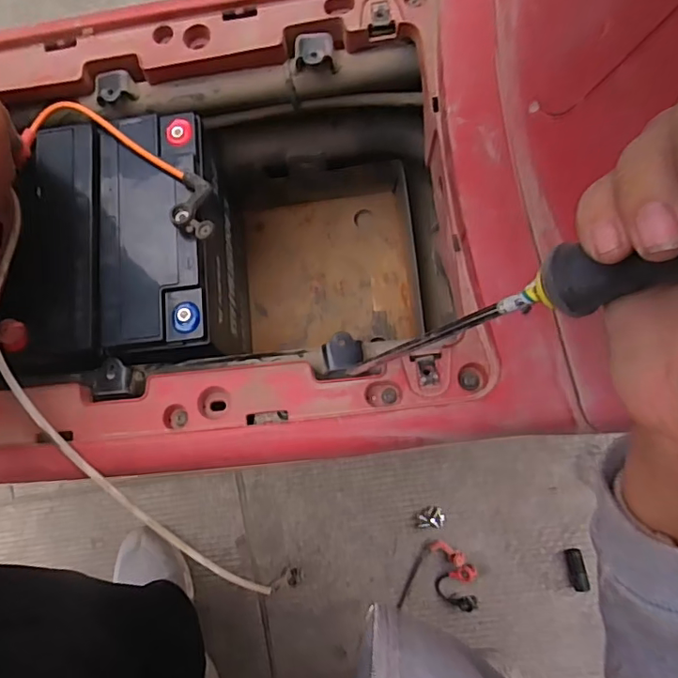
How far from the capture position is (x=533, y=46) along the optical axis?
30.1 centimetres

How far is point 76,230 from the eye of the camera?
1.188ft

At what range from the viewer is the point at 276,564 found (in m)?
0.625

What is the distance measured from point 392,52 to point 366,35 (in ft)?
0.070

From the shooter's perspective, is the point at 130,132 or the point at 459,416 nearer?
the point at 459,416

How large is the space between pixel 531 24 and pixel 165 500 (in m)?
0.586

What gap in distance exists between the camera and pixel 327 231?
536mm

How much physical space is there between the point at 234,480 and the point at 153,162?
40.0 centimetres

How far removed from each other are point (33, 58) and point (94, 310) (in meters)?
0.204

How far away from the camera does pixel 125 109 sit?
1.301 feet

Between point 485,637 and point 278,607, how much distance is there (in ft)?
0.795

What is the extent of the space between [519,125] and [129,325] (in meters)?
0.264

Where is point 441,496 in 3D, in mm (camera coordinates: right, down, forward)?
(119, 186, 627)

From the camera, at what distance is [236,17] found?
39.0 cm

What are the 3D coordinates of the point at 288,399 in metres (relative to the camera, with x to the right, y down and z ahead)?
(-0.031, 0.037, 0.317)

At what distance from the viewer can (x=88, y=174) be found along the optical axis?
14.72 inches

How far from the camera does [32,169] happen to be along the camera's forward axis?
1.238 ft

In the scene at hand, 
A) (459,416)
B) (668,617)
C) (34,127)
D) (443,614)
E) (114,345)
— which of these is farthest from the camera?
(443,614)

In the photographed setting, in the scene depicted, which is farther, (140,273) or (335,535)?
(335,535)

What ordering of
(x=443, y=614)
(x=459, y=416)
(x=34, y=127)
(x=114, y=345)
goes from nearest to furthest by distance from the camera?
(x=459, y=416) → (x=114, y=345) → (x=34, y=127) → (x=443, y=614)

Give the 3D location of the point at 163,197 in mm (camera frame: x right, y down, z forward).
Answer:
(-123, -98, 366)

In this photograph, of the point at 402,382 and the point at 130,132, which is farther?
the point at 130,132

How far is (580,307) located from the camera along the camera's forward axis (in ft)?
0.604
